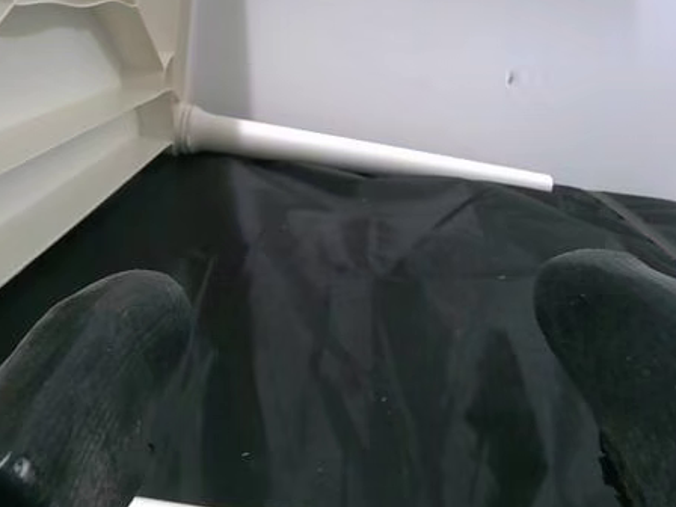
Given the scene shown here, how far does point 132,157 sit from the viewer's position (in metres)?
0.518

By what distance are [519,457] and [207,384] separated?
0.146m

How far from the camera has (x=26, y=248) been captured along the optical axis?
35.1 centimetres

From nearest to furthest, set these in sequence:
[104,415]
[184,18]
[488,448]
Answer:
[104,415]
[488,448]
[184,18]

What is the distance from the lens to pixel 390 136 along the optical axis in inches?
26.20

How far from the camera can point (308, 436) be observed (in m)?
0.266

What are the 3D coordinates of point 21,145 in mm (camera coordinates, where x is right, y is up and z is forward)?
(-189, 64, 351)

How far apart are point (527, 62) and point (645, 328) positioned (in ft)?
2.067

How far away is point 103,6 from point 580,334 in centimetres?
42.7

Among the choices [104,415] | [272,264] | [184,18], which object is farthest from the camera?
[184,18]

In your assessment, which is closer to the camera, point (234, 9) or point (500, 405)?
point (500, 405)

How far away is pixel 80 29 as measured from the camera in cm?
40.1

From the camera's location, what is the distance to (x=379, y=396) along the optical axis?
0.999ft

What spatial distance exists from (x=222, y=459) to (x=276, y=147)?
462 millimetres

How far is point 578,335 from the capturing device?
93 millimetres

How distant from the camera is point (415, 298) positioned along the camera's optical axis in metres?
0.423

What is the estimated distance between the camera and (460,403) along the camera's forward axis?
0.309 meters

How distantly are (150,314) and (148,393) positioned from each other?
1.1cm

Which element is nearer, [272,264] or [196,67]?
[272,264]

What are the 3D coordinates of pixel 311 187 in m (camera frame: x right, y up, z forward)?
(-0.027, 0.066, 0.604)

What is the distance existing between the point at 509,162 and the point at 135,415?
650 millimetres

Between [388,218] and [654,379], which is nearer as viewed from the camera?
[654,379]

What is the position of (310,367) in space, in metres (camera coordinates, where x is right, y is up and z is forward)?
(-0.015, -0.059, 0.319)
